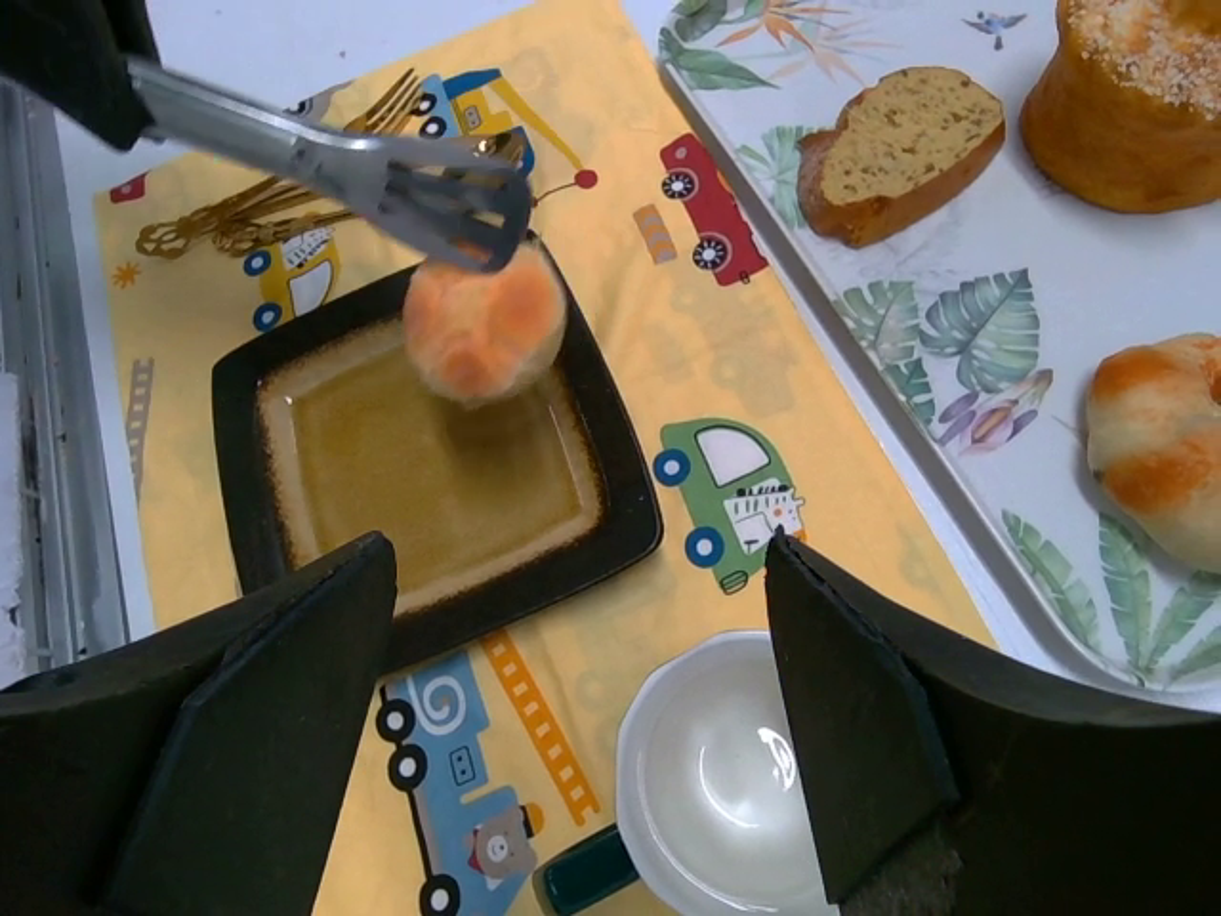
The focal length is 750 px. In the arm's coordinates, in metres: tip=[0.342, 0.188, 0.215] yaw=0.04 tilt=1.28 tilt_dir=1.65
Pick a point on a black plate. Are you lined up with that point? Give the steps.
Black plate: pixel (624, 535)
Going straight down, the gripper lands at: (652, 676)
Error right in the image ≈ -0.010 m
Error up in the image ≈ 0.057 m
Image right, in the arm's axes = (cos(yaw), sin(yaw)) = (cos(0.04), sin(0.04)) = (0.999, 0.040)
Image up, in the arm's axes = (-sin(yaw), cos(yaw)) = (-0.040, 0.999)
Move = error right · image right + error up · image up = -0.010 · (0.999, 0.040) + 0.057 · (-0.040, 0.999) = (-0.012, 0.057) m
Target = tip + move = (0.342, 0.188) + (-0.012, 0.057) = (0.330, 0.245) m
Length of the move = √((-0.012)² + 0.057²) = 0.058 m
Lined up (within 0.02 m)? 0.058 ≥ 0.02, so no
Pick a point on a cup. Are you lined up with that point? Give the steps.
Cup: pixel (710, 802)
Going straight down, the gripper lands at: (652, 676)
Error right in the image ≈ 0.024 m
Error up in the image ≈ -0.049 m
Image right, in the arm's axes = (cos(yaw), sin(yaw)) = (cos(0.04), sin(0.04)) = (0.999, 0.040)
Image up, in the arm's axes = (-sin(yaw), cos(yaw)) = (-0.040, 0.999)
Move = error right · image right + error up · image up = 0.024 · (0.999, 0.040) + (-0.049) · (-0.040, 0.999) = (0.026, -0.048) m
Target = tip + move = (0.342, 0.188) + (0.026, -0.048) = (0.368, 0.140) m
Length of the move = √(0.026² + (-0.048)²) = 0.055 m
Lined up (within 0.02 m)? 0.055 ≥ 0.02, so no
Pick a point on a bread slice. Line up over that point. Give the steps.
Bread slice: pixel (918, 134)
Going straight down, the gripper lands at: (652, 676)
Error right in the image ≈ 0.141 m
Error up in the image ≈ 0.260 m
Image right, in the arm's axes = (cos(yaw), sin(yaw)) = (cos(0.04), sin(0.04)) = (0.999, 0.040)
Image up, in the arm's axes = (-sin(yaw), cos(yaw)) = (-0.040, 0.999)
Move = error right · image right + error up · image up = 0.141 · (0.999, 0.040) + 0.260 · (-0.040, 0.999) = (0.130, 0.265) m
Target = tip + move = (0.342, 0.188) + (0.130, 0.265) = (0.472, 0.453) m
Length of the move = √(0.130² + 0.265²) = 0.295 m
Lined up before the move (within 0.02 m)? 0.295 ≥ 0.02, so no
